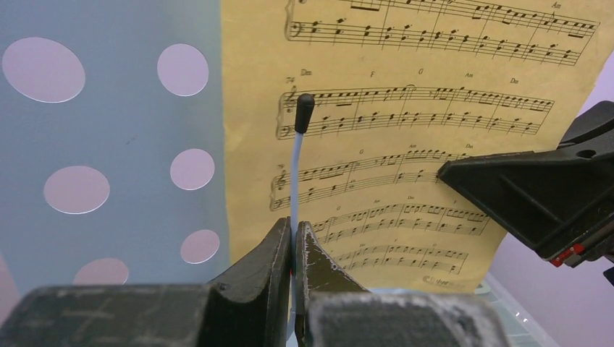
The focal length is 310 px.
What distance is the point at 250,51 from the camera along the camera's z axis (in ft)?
0.453

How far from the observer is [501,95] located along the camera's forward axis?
17.9cm

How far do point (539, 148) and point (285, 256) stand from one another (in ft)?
0.605

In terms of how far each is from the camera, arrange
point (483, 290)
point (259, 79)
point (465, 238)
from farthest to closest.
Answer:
point (483, 290), point (465, 238), point (259, 79)

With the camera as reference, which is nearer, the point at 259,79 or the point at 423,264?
the point at 259,79

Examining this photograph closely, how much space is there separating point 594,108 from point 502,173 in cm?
8.2

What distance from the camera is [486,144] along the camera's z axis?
0.637ft

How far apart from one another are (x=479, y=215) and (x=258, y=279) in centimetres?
19.8

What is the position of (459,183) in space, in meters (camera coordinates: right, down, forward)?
(0.096, 0.006, 0.201)

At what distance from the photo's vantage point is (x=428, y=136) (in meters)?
0.189

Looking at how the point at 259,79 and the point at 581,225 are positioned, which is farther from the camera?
the point at 581,225

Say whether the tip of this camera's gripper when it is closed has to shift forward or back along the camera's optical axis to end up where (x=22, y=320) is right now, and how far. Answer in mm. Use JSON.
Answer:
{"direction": "back", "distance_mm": 117}

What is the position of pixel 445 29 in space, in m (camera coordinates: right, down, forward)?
(0.066, -0.072, 0.153)

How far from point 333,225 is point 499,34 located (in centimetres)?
14.2

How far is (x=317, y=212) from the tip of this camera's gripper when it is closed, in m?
0.047

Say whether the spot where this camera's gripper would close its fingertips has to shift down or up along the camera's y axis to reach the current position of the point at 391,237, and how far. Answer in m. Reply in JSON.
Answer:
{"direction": "down", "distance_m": 0.023}

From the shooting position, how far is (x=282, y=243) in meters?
0.110

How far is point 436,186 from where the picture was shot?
210 millimetres

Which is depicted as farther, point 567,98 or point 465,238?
point 465,238

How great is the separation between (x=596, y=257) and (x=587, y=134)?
0.077 m

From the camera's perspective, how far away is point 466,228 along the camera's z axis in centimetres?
22.9

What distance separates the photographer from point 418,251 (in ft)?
0.797

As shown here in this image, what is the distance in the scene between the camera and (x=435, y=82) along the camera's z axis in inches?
6.66

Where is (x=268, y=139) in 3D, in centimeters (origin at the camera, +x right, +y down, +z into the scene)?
(-2.2, -1.8, 16.3)

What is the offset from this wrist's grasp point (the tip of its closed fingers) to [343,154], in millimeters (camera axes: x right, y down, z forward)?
(26, -36, 30)

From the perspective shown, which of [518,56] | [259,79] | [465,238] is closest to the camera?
[259,79]

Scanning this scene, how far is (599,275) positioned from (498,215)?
0.684 meters
